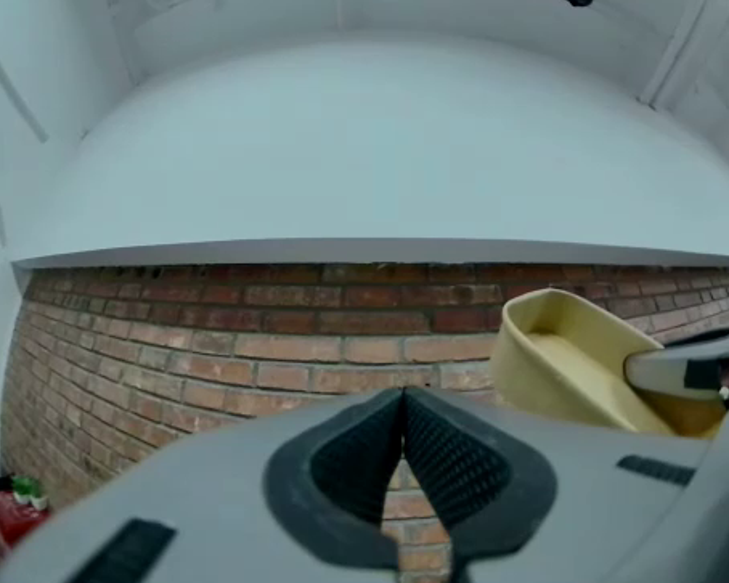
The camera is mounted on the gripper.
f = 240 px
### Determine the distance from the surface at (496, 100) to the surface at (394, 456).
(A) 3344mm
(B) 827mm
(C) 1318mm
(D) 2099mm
B

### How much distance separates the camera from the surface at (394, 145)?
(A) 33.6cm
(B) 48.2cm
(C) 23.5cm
B

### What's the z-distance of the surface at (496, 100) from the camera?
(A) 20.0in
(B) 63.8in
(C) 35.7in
A

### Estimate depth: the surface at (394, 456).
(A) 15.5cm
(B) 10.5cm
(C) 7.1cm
B

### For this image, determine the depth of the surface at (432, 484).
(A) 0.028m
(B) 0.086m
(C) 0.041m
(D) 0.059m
B

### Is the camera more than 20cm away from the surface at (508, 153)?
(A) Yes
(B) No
A

